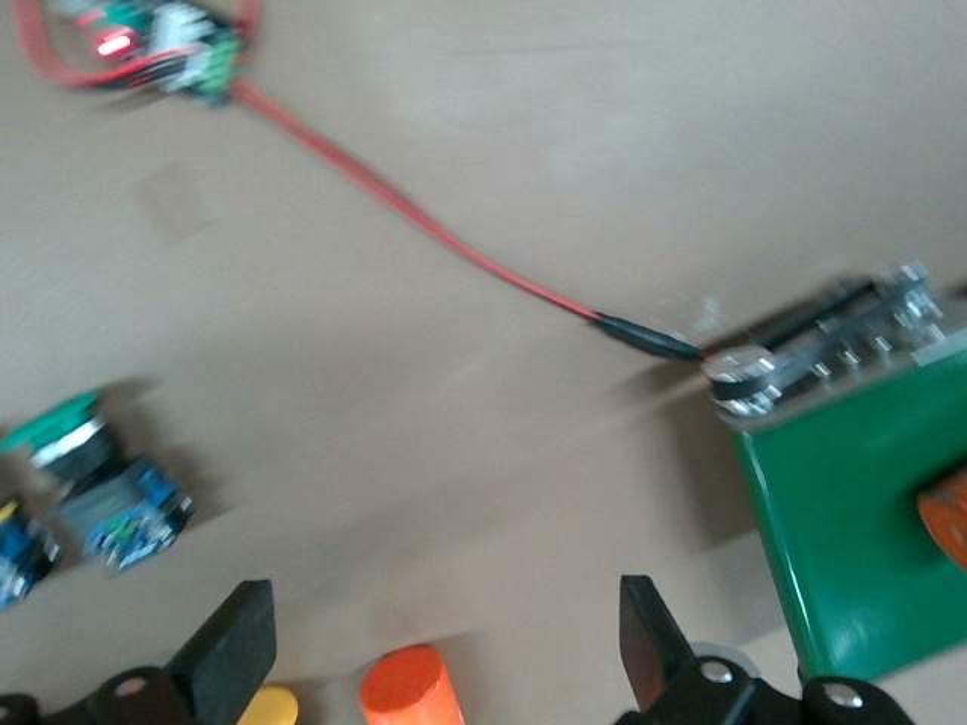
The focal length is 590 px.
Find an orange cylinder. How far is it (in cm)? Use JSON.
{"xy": [408, 691], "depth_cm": 29.4}
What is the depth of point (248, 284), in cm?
27.1
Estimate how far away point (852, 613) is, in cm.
27.0
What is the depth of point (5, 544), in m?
0.264
